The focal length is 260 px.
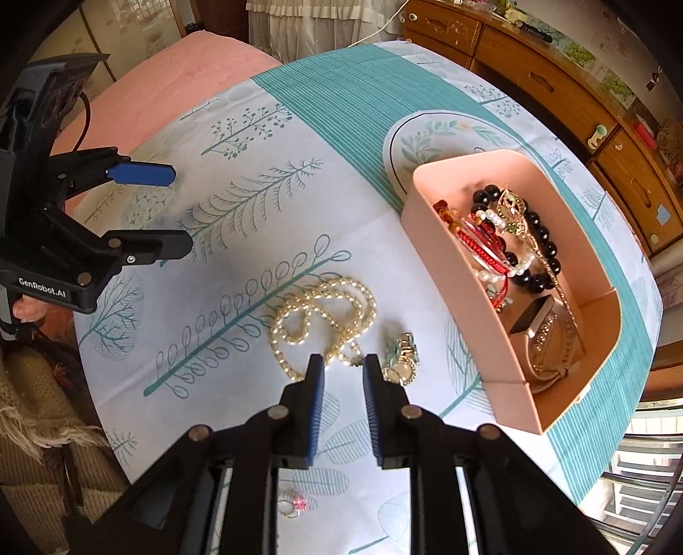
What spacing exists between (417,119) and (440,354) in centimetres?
23.5

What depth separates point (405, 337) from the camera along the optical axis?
0.495 feet

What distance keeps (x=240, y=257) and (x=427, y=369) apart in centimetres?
15.1

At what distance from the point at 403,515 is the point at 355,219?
0.216 m

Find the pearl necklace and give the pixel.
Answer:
[324, 316]

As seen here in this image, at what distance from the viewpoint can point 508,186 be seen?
0.179m

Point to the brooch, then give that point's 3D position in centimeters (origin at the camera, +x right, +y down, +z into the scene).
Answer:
(401, 356), at (3.4, 3.6, 14.7)

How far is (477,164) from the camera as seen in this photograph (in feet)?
0.523

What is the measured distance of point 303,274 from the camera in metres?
0.175

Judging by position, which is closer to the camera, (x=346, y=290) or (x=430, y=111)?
(x=346, y=290)

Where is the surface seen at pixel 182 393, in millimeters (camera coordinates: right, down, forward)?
(-114, 71, 151)

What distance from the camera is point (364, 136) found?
21.5 cm

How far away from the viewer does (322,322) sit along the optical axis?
0.166 metres

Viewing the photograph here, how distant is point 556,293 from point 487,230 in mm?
89

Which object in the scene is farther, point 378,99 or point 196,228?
point 378,99

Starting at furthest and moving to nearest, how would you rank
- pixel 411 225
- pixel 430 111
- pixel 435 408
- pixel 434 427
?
pixel 430 111, pixel 411 225, pixel 435 408, pixel 434 427

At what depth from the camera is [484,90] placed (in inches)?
10.25

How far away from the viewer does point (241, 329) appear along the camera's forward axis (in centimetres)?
16.5

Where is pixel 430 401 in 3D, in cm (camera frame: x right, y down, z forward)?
(5.6, 6.8, 15.0)
